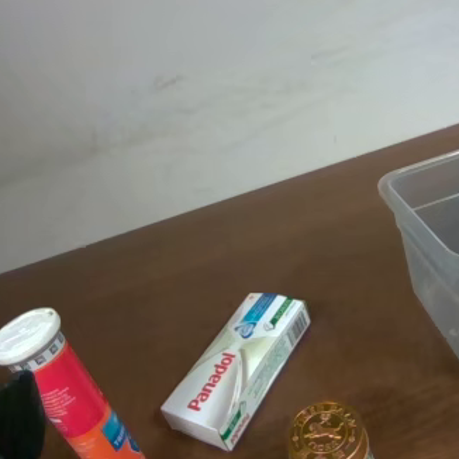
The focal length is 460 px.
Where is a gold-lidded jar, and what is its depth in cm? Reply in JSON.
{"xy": [332, 442], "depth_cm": 21.0}
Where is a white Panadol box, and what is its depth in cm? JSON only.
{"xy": [240, 368], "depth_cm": 30.6}
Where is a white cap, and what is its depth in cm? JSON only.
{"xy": [24, 335], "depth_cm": 20.2}
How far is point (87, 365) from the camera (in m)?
0.402
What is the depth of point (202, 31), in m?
0.530
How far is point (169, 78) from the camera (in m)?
0.547
